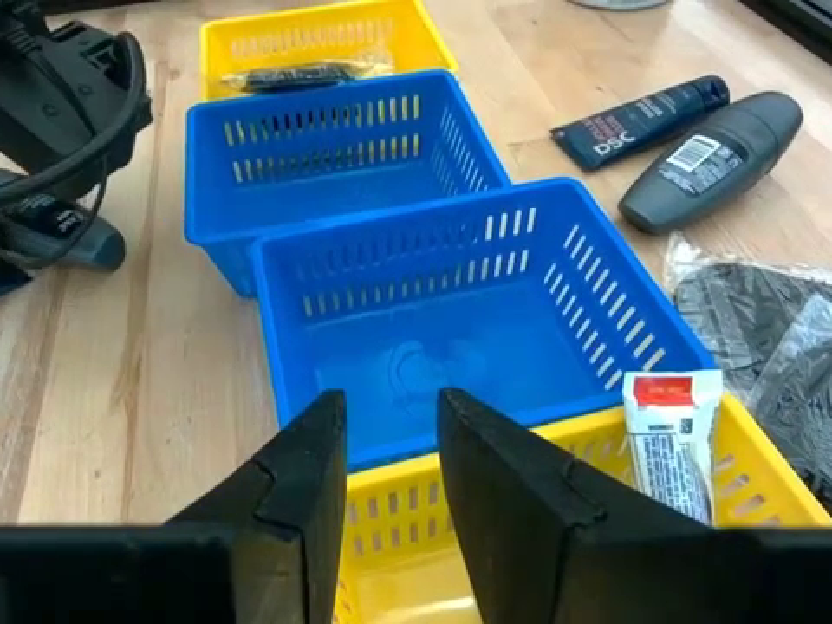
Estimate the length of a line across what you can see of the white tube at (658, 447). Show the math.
Actual span ≈ 2.6 cm
Endpoints: (631, 447), (709, 447)
Apparent span = 709 - 631 = 78 px
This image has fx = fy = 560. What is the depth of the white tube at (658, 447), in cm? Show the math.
Depth = focal length · actual span / apparent span = 560 · 2.6 / 78 = 18.7 cm
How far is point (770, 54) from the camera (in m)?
0.418
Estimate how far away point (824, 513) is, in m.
0.160
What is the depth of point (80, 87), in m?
0.229
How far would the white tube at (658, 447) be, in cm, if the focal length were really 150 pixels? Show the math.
Depth = focal length · actual span / apparent span = 150 · 2.6 / 78 = 5.0 cm
